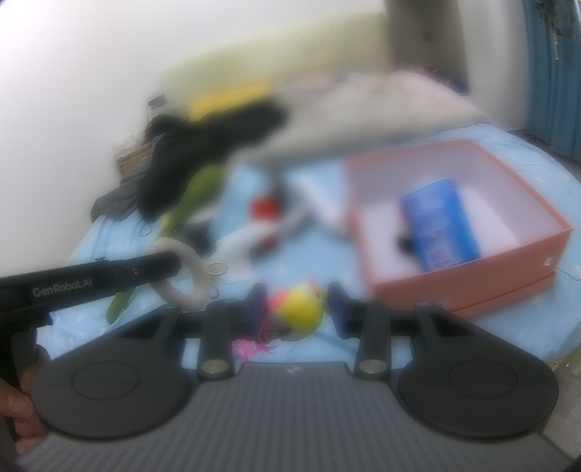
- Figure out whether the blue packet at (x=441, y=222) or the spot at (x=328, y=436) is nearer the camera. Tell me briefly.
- The spot at (x=328, y=436), by the look of it.
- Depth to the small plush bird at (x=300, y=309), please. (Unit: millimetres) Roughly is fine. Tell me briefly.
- 118 mm or so.
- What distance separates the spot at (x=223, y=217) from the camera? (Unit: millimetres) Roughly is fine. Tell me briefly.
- Close to 572 mm.
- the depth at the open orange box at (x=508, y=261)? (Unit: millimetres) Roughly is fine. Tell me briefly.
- 248 mm or so.
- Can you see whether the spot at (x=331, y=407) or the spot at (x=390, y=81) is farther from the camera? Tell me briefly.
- The spot at (x=390, y=81) sits farther back.
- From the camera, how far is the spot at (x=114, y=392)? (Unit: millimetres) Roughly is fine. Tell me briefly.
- 39 mm or so.
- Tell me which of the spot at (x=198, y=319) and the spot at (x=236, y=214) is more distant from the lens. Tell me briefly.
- The spot at (x=236, y=214).
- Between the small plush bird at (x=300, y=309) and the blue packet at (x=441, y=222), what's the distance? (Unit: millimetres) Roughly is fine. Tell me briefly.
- About 320 mm, straight-line.
